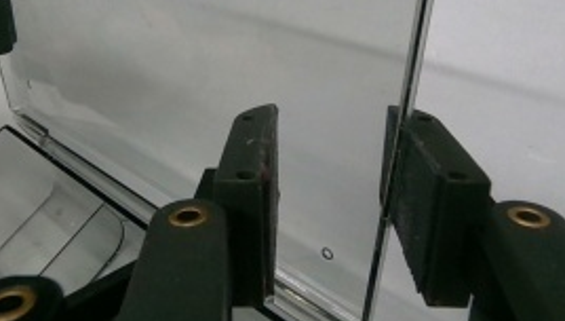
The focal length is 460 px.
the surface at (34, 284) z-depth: 62 millimetres
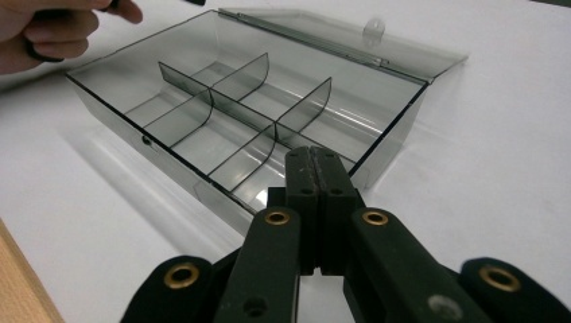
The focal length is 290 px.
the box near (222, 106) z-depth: 205 millimetres
